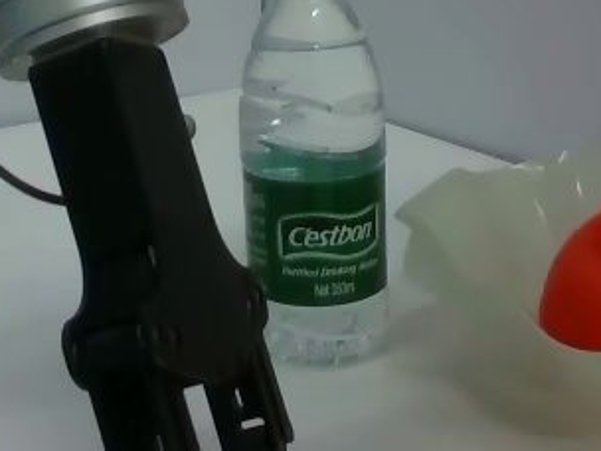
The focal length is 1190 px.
Prompt: Checking: how far is the bottle near (x=317, y=151) from my camera right now in cm? Answer in JSON.
Response: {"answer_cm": 46.6}

Prompt: Depth ordering question: point (x=125, y=212) in front of the fruit plate near (x=465, y=250) relative to the camera? Answer in JSON.
Response: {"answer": true}

Prompt: depth from camera for point (x=34, y=228)
[cm] Answer in JSON.
Response: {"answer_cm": 68.1}

Prompt: Point (x=87, y=408) is less than 20 cm from camera, true? Answer in JSON.
Response: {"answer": false}

Prompt: Depth to point (x=515, y=372), please. [cm] Answer in JSON.
Response: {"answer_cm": 46.9}

Prompt: Hey, which is nearer the camera, point (x=36, y=307) or point (x=178, y=244)? Answer in JSON.
Response: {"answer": "point (x=178, y=244)"}

Prompt: Depth estimate for point (x=435, y=238), please. [cm] Answer in JSON.
Response: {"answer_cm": 50.8}

